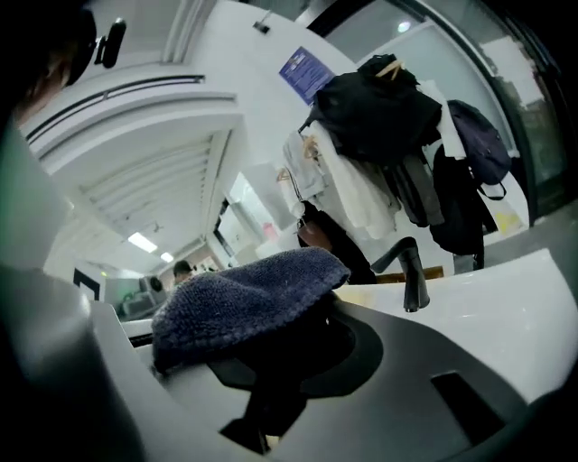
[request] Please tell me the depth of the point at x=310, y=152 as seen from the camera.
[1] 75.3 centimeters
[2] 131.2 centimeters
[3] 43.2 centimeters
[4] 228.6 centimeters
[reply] [1]
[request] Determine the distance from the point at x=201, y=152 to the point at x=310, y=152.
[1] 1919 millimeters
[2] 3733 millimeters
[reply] [1]
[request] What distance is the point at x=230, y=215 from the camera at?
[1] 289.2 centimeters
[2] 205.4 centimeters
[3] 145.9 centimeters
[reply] [3]
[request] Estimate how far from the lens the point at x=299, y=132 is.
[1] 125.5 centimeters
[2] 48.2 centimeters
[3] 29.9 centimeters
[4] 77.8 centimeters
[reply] [4]
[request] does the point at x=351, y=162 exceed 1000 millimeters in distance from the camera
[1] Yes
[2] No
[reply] [2]
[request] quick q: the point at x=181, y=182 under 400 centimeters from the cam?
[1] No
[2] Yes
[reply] [2]
